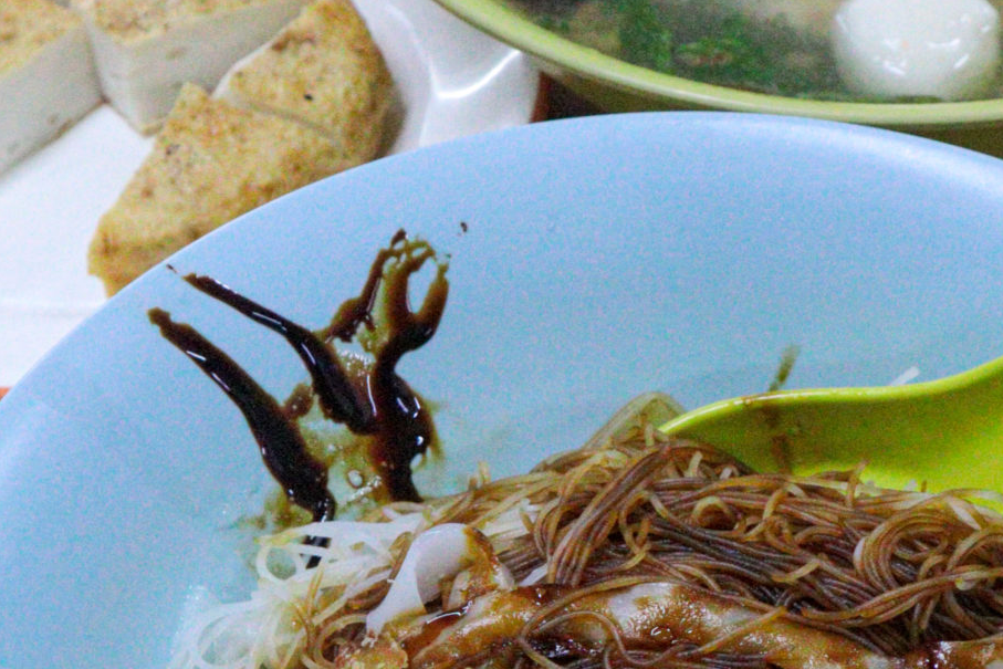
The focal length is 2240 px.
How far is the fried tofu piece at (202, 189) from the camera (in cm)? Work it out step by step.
Edge pixels: (90, 273), (334, 138)
Real span ≈ 5.2 cm
Span in the image = √((334 - 90)² + (273 - 138)²) = 279 px
Depth = focal length × real span / span in the image = 2240 × 5.2 / 279 = 41.7 cm
